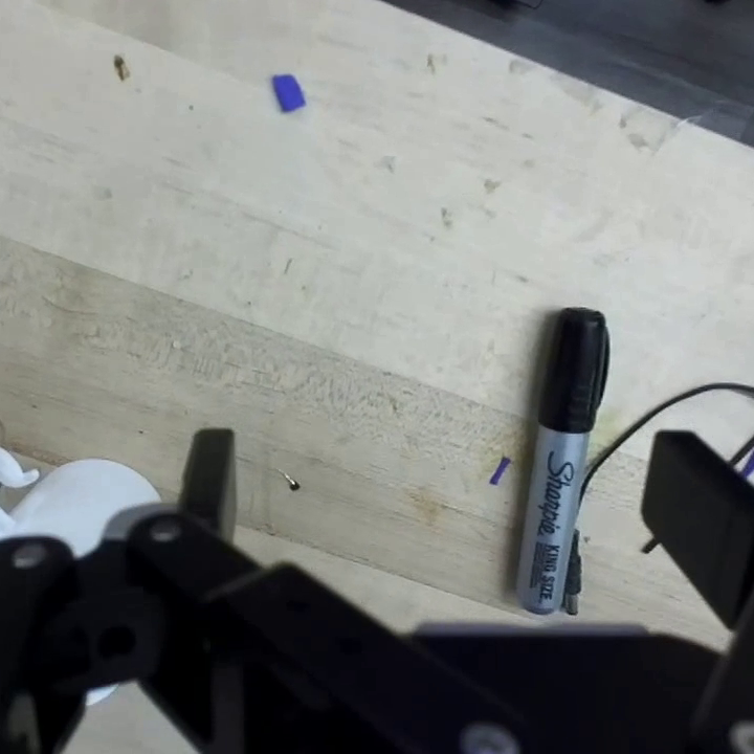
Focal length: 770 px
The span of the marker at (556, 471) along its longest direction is 14 cm.
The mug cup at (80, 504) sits 30 cm from the camera.
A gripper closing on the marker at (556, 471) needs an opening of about 2 cm.
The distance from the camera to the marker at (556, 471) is 33 cm.
